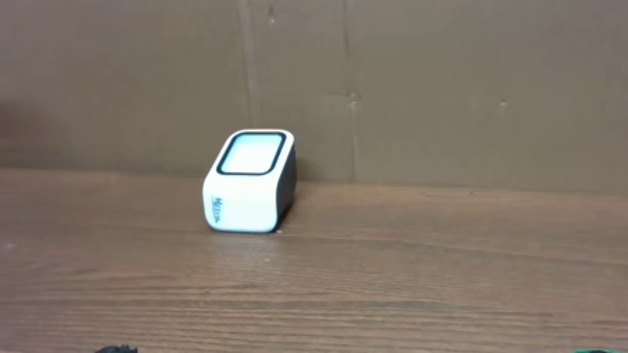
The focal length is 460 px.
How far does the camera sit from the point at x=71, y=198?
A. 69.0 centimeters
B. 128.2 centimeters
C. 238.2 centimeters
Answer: A
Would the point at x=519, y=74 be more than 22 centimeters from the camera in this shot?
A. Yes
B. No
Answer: A
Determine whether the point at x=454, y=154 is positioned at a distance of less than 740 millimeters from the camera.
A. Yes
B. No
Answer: A
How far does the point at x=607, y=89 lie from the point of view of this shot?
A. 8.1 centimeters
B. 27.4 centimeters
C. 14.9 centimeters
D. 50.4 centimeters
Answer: D
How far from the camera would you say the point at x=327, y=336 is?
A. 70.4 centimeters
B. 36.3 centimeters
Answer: B
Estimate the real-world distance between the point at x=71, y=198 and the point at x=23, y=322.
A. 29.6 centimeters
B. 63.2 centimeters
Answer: A
